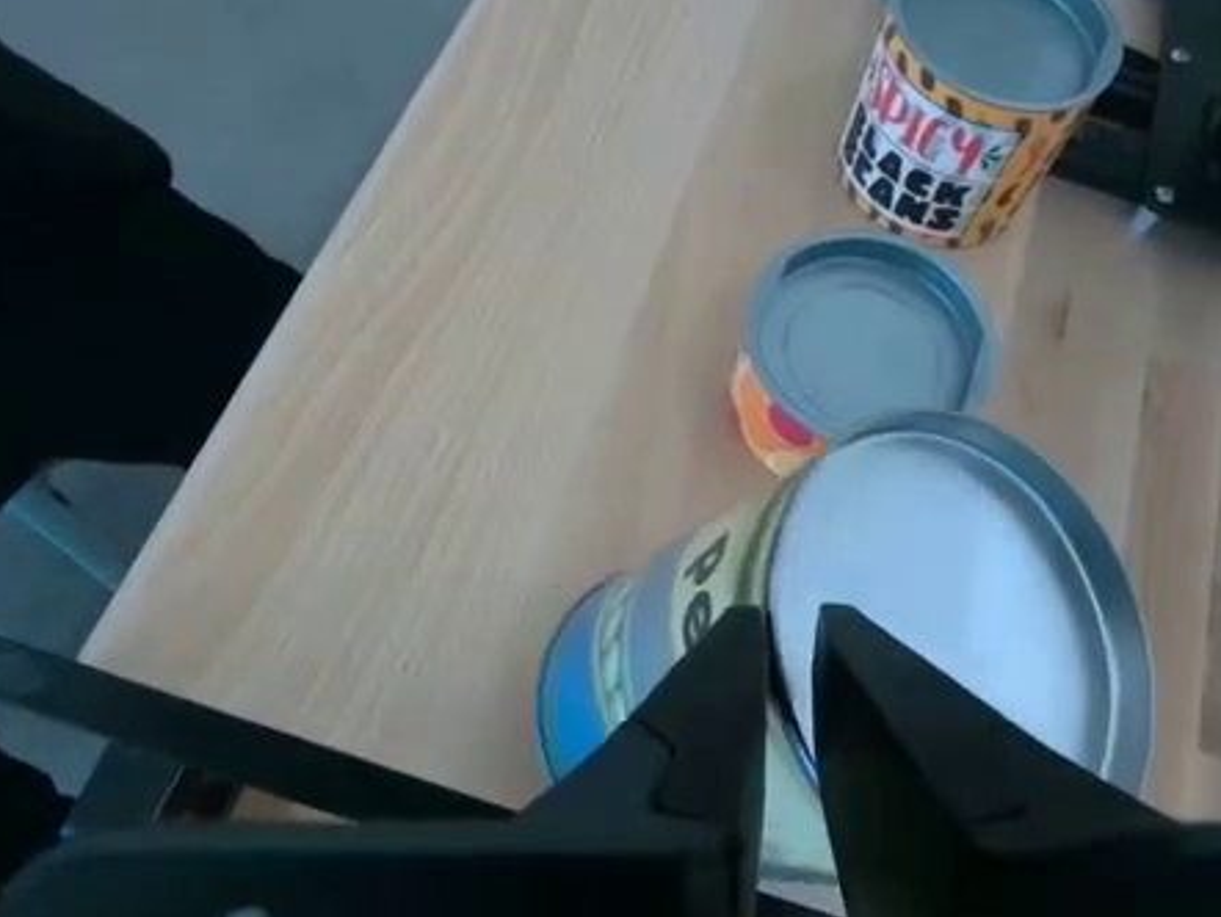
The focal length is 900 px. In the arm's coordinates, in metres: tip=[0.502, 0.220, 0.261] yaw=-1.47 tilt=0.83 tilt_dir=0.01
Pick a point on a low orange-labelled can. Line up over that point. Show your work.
Low orange-labelled can: at (857, 338)
Spot straight below the gripper: (713, 785)
Gap right in the image ~ 0.034 m
Gap up in the image ~ 0.103 m
Image right, in the arm's axes = (cos(yaw), sin(yaw)) = (cos(-1.47), sin(-1.47)) = (0.101, -0.995)
Image up, in the arm's axes = (-sin(yaw), cos(yaw)) = (0.995, 0.101)
Move = gap right * image right + gap up * image up = 0.034 * (0.101, -0.995) + 0.103 * (0.995, 0.101) = (0.106, -0.023) m
New position = tip + move = (0.502, 0.220) + (0.106, -0.023) = (0.608, 0.197) m
Distance to move = sqrt(0.106**2 + (-0.023)**2) = 0.108 m
Lined up to begin with (within 0.02 m)? 0.108 >= 0.02, so no
